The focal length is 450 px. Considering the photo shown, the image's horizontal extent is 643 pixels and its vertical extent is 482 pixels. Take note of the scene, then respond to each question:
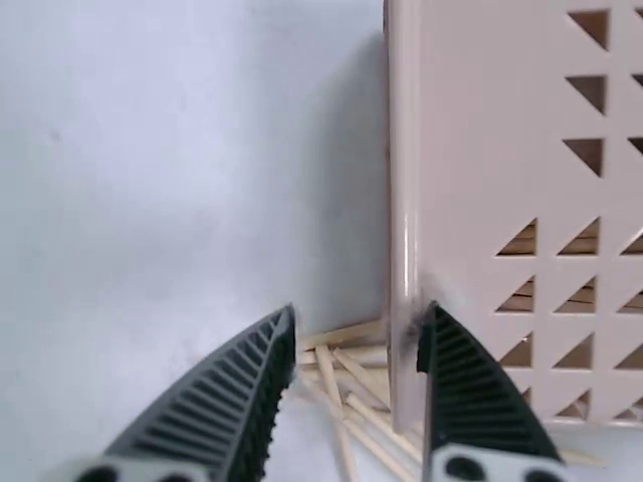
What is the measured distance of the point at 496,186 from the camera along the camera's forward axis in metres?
0.125

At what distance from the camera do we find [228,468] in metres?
0.077

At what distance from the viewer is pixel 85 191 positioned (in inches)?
8.13

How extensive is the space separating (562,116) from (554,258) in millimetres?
38

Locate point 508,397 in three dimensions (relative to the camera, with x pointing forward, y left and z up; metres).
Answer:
(0.087, -0.036, -0.029)

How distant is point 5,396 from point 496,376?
9.71 inches

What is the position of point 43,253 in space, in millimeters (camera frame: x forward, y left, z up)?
(214, 130, -5)

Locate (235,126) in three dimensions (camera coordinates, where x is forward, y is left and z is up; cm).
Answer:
(19.5, 3.7, 5.0)

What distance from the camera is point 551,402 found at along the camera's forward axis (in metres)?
0.143

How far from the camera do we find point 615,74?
114mm

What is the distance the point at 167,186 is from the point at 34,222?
2.63 inches

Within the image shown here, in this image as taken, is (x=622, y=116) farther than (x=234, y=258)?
No

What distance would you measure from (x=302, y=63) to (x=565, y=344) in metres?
0.142

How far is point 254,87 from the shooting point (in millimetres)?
192

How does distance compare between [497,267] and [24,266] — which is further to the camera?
[24,266]

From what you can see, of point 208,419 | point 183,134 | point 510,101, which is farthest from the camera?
point 183,134

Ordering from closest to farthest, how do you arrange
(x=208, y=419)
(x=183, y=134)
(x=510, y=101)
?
(x=208, y=419)
(x=510, y=101)
(x=183, y=134)

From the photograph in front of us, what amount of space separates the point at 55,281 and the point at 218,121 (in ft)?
0.362

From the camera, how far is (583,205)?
123 mm

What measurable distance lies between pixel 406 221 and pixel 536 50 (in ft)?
0.180

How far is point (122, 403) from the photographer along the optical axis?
0.227 m

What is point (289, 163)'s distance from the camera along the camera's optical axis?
196mm

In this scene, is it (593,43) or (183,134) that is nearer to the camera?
(593,43)
